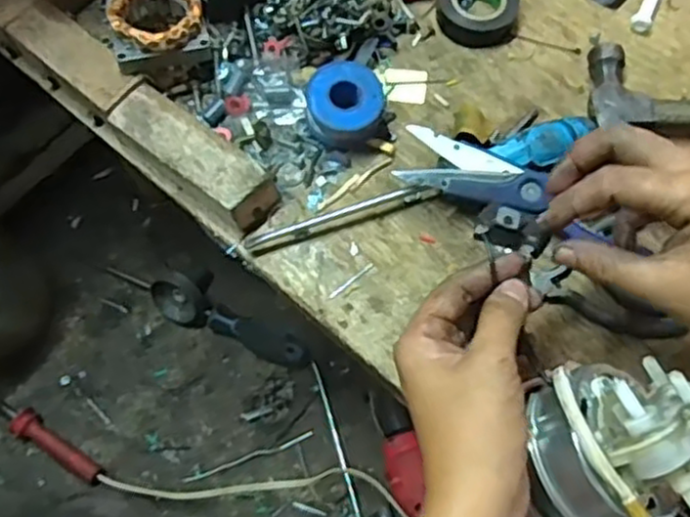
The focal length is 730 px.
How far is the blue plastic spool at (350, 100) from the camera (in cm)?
52.6
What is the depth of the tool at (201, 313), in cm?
80.6
